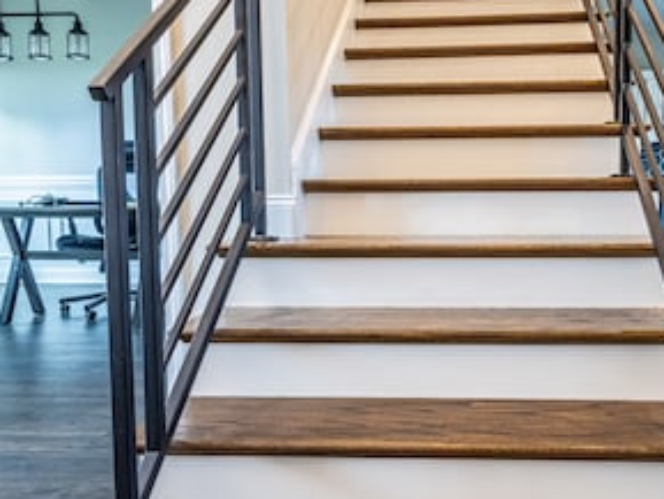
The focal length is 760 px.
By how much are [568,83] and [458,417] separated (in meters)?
1.49

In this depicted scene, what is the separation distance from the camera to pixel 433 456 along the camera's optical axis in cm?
156

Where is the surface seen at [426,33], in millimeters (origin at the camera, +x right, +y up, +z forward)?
(422, 952, 3290)

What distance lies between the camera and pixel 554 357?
69.0 inches

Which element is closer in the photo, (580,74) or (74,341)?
(580,74)

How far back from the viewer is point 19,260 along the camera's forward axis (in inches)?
205

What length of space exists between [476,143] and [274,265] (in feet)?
2.84

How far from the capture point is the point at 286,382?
190 centimetres

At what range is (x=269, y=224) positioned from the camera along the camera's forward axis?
2.33 m

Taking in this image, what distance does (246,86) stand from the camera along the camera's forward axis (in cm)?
221

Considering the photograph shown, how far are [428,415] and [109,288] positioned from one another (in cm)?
75

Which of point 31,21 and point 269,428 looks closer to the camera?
point 269,428

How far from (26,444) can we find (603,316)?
2.00m

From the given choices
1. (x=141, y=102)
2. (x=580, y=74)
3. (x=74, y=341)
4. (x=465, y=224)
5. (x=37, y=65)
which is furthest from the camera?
(x=37, y=65)

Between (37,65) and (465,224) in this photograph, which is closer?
(465,224)

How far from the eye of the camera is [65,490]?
2.37 meters

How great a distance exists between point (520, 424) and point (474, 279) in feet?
1.77

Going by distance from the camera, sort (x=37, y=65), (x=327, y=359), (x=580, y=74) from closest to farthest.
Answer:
(x=327, y=359) → (x=580, y=74) → (x=37, y=65)

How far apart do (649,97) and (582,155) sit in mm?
519

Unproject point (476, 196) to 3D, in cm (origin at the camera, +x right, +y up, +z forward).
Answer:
(46, 17, 234)

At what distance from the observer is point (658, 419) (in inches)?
62.5

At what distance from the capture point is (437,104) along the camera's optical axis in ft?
9.23

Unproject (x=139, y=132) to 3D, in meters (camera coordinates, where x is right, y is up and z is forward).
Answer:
(-0.36, 0.23, 1.52)
